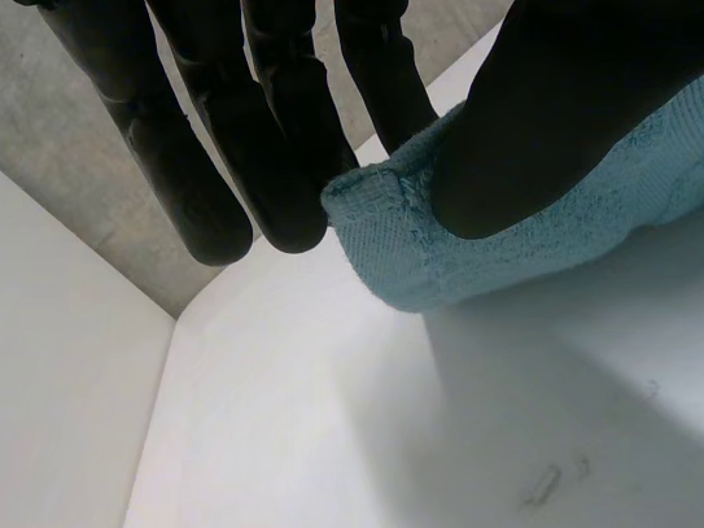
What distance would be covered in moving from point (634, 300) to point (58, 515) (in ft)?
1.235

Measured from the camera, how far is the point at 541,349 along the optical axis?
0.206m

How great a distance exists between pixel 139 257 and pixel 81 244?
2.94 inches

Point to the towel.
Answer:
(389, 221)

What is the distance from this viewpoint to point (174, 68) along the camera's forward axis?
24.17 inches

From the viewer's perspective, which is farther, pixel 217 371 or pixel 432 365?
pixel 217 371

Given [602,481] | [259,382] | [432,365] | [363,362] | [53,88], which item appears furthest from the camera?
[53,88]

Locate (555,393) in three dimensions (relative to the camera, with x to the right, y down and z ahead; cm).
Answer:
(7.5, 4.8, 18.7)

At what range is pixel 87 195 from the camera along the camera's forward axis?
2.113ft

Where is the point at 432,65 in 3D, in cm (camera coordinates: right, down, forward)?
(10.8, -26.7, 67.9)

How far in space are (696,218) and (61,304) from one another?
540 millimetres

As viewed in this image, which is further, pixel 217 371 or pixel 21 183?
pixel 21 183

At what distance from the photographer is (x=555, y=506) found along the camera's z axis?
0.518 feet

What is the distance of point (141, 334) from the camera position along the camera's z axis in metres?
0.599

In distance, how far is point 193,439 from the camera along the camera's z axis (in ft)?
1.249

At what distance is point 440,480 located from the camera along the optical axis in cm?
19.5

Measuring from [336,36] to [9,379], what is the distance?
1.695 ft

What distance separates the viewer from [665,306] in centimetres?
18.1
